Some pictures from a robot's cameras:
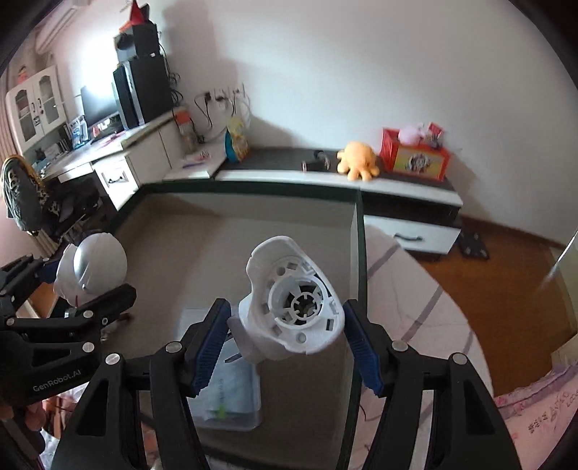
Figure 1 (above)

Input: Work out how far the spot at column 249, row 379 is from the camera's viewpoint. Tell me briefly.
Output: 0.123 m.
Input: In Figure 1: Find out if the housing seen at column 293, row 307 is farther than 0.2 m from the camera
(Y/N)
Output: N
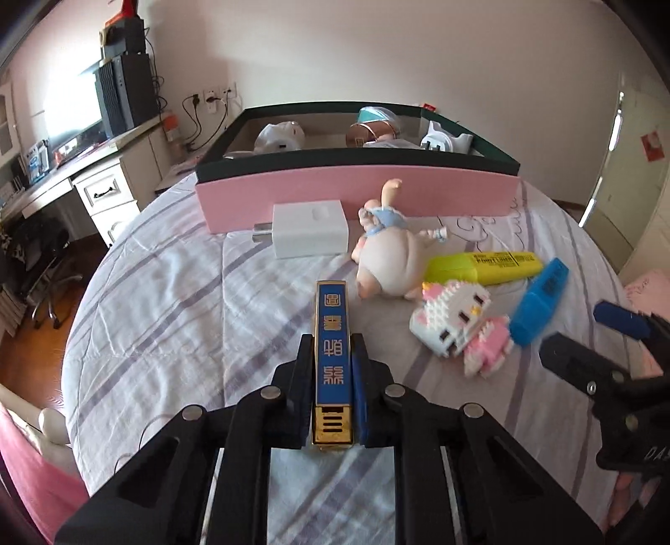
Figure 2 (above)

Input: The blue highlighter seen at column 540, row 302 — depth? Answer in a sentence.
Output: I'd estimate 0.121 m.
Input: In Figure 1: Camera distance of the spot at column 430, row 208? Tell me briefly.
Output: Close to 0.909 m.
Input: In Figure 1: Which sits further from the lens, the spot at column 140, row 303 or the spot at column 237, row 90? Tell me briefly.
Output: the spot at column 237, row 90
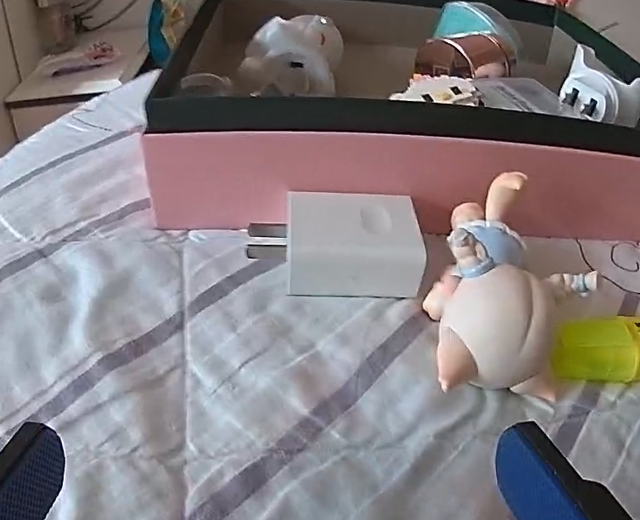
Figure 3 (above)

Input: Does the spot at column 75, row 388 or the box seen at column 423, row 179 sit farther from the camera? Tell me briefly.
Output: Looks like the box seen at column 423, row 179.
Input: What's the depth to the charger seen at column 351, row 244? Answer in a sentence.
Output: The charger seen at column 351, row 244 sits about 0.185 m away.
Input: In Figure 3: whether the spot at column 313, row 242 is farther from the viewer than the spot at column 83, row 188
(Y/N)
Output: N
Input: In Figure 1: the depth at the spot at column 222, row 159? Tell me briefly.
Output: Depth: 1.042 m.
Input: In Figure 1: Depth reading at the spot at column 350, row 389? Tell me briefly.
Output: Maybe 0.096 m.
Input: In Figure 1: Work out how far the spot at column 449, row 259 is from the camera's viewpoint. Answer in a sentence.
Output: It's about 1.053 m away.
